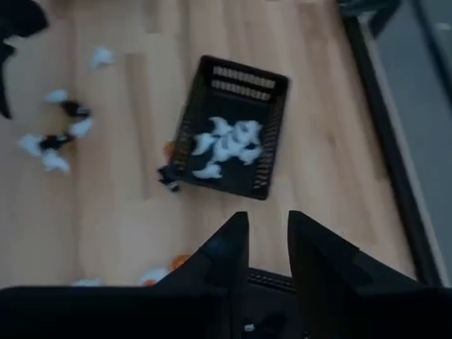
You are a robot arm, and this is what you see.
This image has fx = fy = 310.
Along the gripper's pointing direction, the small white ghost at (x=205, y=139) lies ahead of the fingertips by 27.2 cm.
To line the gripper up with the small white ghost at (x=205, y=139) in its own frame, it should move 5.0 cm left and 4.3 cm down.
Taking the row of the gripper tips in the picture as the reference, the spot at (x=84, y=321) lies below it.
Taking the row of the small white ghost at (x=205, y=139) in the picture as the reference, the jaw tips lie below it.
